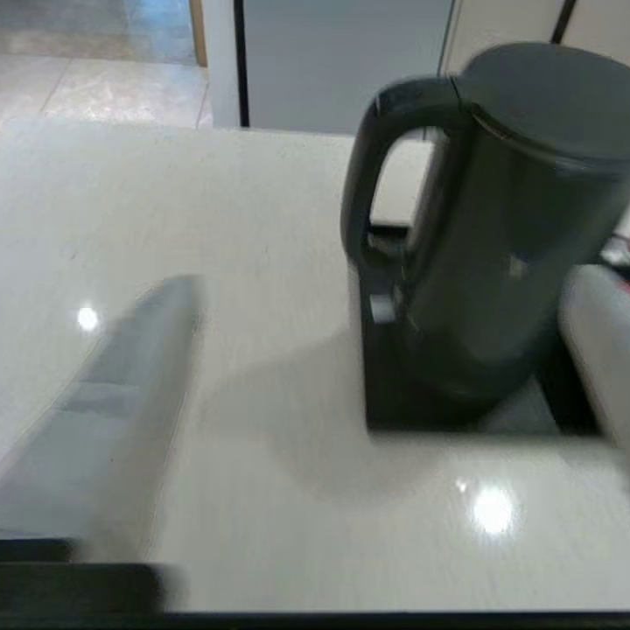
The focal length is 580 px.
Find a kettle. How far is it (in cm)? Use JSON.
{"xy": [524, 228], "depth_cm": 36.7}
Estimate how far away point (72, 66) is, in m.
2.65
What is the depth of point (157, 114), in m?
2.44
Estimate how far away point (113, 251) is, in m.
0.58
